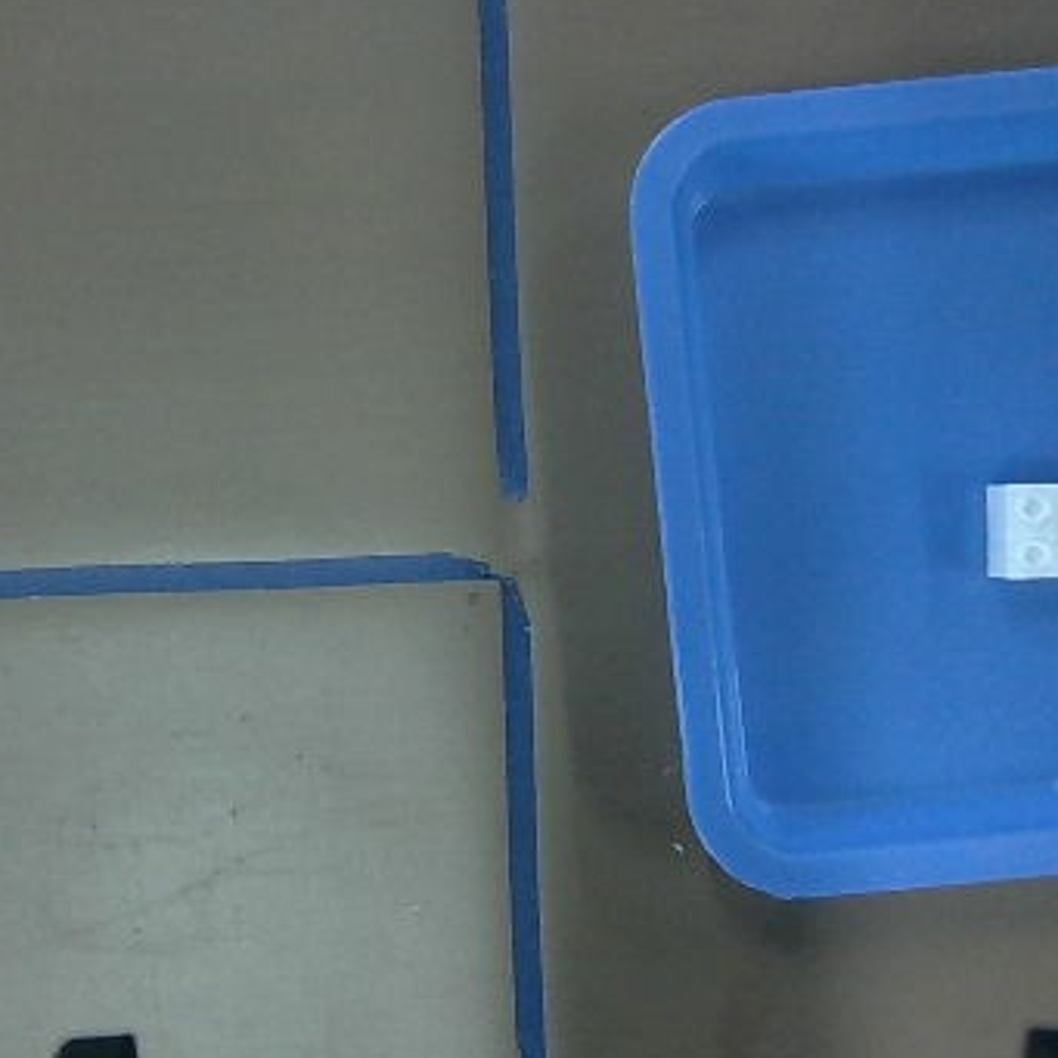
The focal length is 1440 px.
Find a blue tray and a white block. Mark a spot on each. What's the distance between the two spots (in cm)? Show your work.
Blue tray: at (926, 293), depth ≈ 50.6 cm
White block: at (1044, 529), depth ≈ 48.6 cm
Difference across the image ≈ 9.0 cm
Depth difference = 50.6 - 48.6 = 2.0 cm
Total distance = √(difference across the image² + depth difference²) = √(9.0² + 2.0²) = 9.2 cm
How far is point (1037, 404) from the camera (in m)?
0.506
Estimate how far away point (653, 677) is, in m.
0.509
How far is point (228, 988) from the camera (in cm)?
51.0
